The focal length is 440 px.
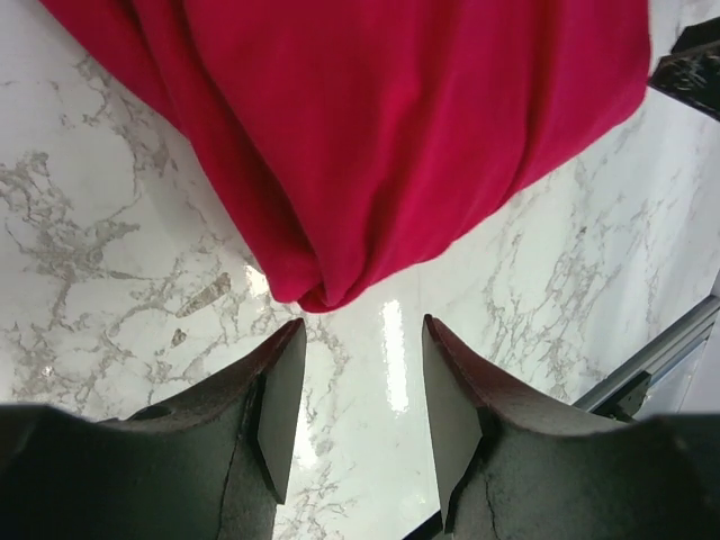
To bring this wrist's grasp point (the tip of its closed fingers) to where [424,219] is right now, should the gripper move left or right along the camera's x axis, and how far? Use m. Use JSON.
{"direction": "right", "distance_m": 0.024}

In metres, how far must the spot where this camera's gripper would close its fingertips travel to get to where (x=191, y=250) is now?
0.077

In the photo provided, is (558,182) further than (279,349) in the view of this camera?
Yes

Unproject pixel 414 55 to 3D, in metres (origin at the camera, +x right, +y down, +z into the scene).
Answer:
(0.016, -0.070, 0.142)

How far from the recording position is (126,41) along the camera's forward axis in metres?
0.124

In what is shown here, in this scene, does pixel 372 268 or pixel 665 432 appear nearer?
pixel 665 432

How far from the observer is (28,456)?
33mm

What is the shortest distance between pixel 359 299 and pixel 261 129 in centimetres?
12.0

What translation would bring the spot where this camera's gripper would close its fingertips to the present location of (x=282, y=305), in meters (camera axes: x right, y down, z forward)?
(-0.038, -0.003, 0.059)

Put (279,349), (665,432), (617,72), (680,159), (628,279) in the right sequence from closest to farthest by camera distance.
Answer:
1. (665,432)
2. (279,349)
3. (617,72)
4. (680,159)
5. (628,279)

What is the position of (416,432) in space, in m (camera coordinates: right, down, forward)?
(0.037, 0.117, 0.321)

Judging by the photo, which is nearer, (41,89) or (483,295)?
(41,89)

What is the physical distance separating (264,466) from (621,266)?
0.409 meters

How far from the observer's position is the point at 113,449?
0.044m

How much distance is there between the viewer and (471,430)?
0.264 feet

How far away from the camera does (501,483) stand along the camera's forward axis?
0.064 meters

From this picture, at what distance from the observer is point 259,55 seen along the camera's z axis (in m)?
0.126

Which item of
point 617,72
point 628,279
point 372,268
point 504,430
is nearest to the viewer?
point 504,430

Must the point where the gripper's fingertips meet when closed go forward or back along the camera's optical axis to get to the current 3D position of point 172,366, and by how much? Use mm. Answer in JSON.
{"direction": "forward", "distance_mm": 40}

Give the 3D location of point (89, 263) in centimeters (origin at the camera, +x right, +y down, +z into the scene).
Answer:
(-9.8, -0.3, 15.5)

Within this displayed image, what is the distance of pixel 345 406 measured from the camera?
265 mm

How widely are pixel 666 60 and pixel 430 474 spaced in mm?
319

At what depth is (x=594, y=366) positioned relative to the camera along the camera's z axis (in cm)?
46.9

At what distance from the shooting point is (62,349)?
0.528 ft

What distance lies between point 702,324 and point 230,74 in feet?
2.501

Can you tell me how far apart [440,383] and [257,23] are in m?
0.111

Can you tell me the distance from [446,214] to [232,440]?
0.417 feet
